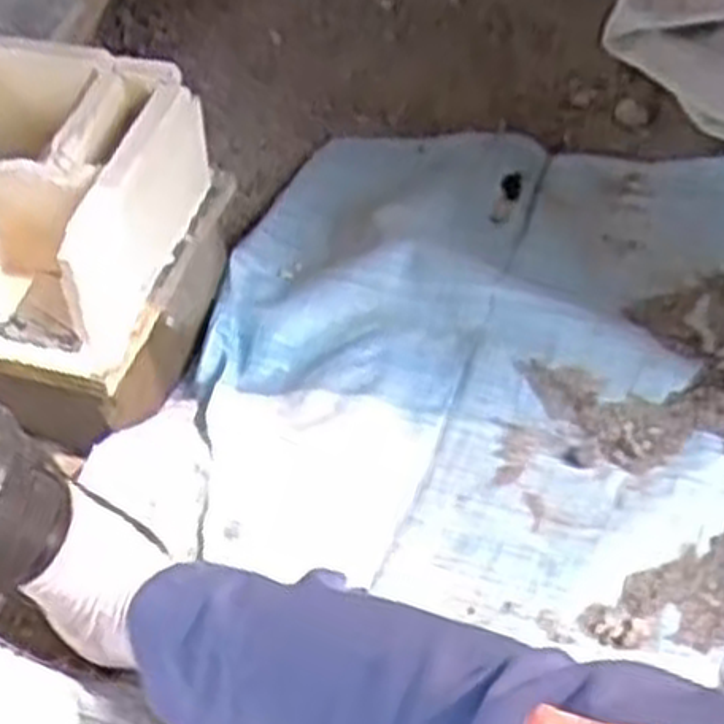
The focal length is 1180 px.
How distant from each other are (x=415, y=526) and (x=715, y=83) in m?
0.574

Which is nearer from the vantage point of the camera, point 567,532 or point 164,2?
point 567,532

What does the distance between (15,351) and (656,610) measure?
493 mm

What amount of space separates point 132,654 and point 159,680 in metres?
0.036

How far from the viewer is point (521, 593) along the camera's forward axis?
2.697 feet

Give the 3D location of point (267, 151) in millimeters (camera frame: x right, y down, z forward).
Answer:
(-92, -197, 1184)

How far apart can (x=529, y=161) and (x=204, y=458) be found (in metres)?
0.428

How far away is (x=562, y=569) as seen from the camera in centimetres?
82.8

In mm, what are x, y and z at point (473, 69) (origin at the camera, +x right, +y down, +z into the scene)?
(104, -270, 1189)

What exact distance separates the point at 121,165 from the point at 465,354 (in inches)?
12.25

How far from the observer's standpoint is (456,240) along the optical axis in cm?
103.5

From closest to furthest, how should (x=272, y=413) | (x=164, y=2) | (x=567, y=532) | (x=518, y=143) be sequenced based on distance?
1. (x=567, y=532)
2. (x=272, y=413)
3. (x=518, y=143)
4. (x=164, y=2)

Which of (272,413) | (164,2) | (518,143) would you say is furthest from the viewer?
(164,2)

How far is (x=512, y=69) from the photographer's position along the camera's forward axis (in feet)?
4.041

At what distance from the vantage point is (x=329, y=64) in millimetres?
1239

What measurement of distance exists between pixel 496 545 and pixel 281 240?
0.369 metres

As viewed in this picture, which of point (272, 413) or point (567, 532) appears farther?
point (272, 413)

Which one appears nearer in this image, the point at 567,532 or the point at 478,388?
the point at 567,532

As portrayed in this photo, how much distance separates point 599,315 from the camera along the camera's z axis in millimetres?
988

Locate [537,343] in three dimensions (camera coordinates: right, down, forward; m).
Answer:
(0.140, -0.011, 0.969)

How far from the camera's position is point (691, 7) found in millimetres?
1256

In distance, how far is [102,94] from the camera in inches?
34.83

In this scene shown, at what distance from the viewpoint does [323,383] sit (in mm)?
950
